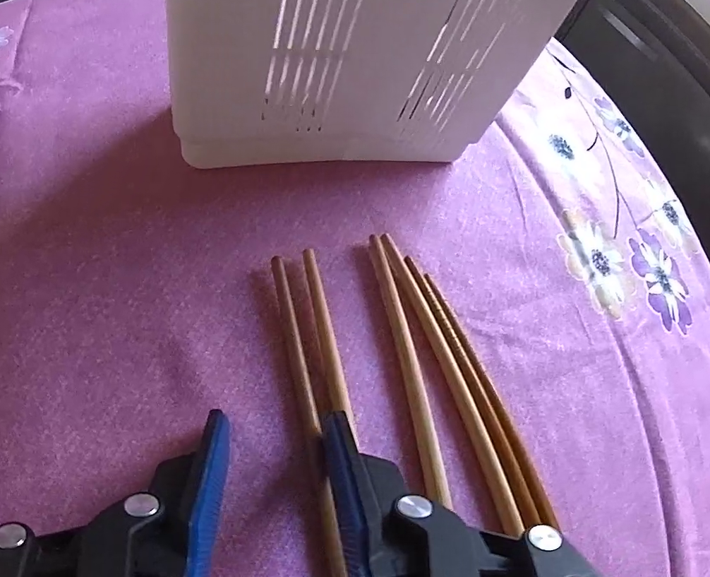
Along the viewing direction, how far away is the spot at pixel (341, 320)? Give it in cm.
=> 15.0
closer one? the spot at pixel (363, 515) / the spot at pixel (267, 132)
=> spot at pixel (363, 515)
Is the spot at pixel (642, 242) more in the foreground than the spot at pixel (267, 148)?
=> No.
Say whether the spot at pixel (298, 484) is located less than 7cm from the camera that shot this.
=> No.
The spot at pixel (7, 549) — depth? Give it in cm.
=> 4.8
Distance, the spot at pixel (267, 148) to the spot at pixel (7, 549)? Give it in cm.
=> 15.4
